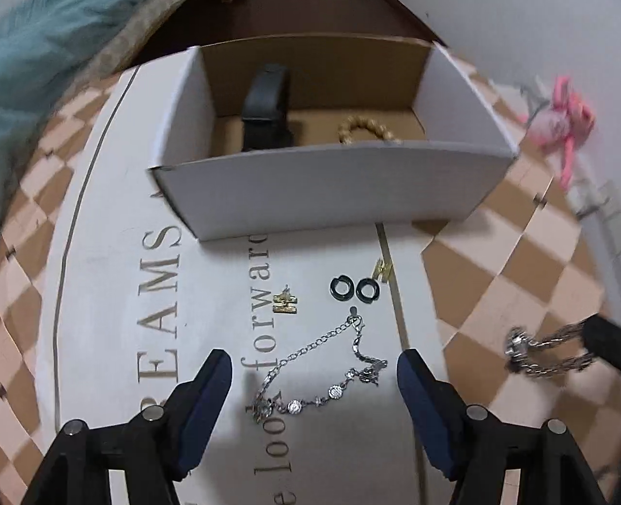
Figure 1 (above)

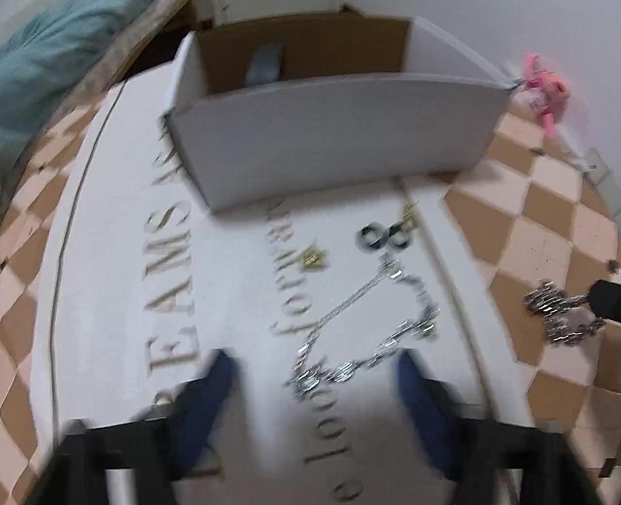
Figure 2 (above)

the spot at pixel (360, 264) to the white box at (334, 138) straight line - 2.5 inches.
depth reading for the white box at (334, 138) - 5.4 inches.
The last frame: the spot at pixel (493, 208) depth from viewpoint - 6.5 inches.
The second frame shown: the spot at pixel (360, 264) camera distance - 5.7 inches.
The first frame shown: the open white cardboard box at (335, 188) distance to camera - 5.6 inches.
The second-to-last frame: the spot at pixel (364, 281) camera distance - 6.5 inches.
